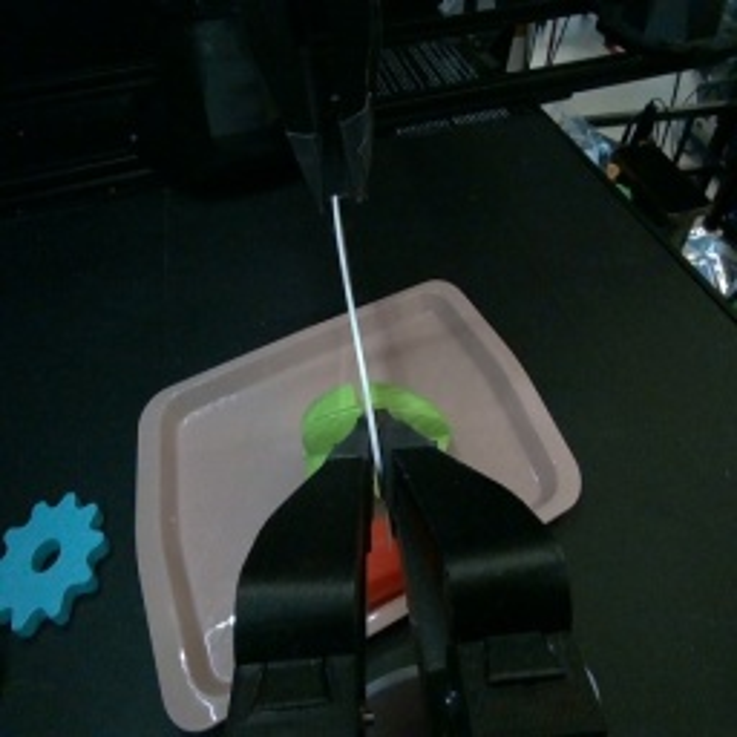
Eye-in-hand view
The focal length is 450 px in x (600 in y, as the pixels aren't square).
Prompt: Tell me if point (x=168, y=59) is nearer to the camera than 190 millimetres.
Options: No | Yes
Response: No

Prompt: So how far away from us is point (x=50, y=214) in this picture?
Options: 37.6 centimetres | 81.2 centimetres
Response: 37.6 centimetres

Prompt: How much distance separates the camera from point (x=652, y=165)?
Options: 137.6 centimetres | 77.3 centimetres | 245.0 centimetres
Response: 77.3 centimetres

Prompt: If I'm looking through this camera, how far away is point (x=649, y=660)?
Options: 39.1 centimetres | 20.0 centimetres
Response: 20.0 centimetres

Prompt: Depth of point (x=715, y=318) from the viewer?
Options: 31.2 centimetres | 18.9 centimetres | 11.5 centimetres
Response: 31.2 centimetres

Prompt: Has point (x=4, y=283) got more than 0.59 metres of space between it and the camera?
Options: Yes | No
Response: No

